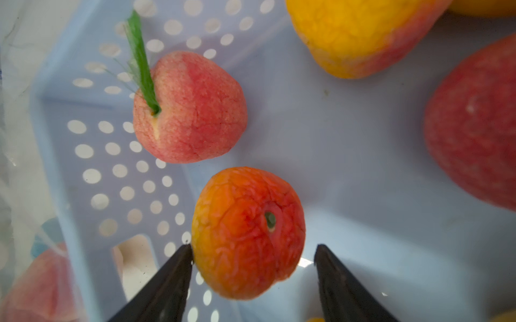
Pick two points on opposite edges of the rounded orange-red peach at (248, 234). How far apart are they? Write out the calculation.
Real size ≈ 5.4 cm
Edges: (192, 224), (303, 244)
Apparent size = √((303 − 192)² + (244 − 224)²) = 113 px
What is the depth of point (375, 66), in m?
0.073
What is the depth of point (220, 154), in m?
0.111
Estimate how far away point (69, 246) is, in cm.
9.1
